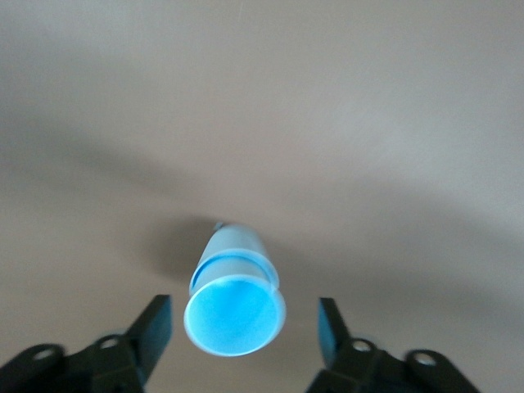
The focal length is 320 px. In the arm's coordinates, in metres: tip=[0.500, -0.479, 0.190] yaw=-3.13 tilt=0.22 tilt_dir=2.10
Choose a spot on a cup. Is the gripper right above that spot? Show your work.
Cup: pixel (242, 327)
Going straight down, the gripper lands at: (235, 210)
Offset right in the picture ≈ -0.001 m
Offset up in the picture ≈ -0.057 m
Picture right, in the arm's axes = (cos(yaw), sin(yaw)) = (cos(-3.13), sin(-3.13)) = (-1.000, -0.012)
Picture up, in the arm's axes = (-sin(yaw), cos(yaw)) = (0.012, -1.000)
Move = offset right * picture right + offset up * picture up = -0.001 * (-1.000, -0.012) + (-0.057) * (0.012, -1.000) = (0.000, 0.057) m
New position = tip + move = (0.500, -0.479) + (0.000, 0.057) = (0.500, -0.422) m
Length of the move = sqrt(0.000^2 + 0.057^2) = 0.057 m
Lined up (within 0.02 m)? 0.057 >= 0.02, so no
